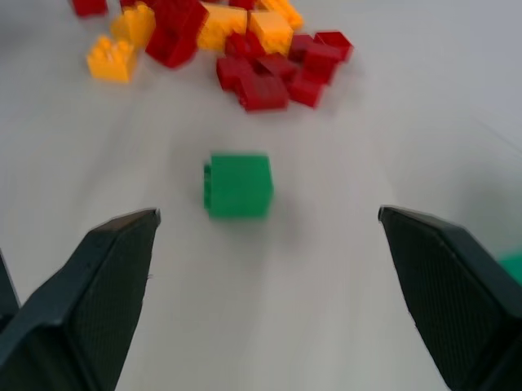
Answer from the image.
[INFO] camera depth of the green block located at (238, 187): 19.1 cm
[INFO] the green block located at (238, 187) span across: 4.2 cm
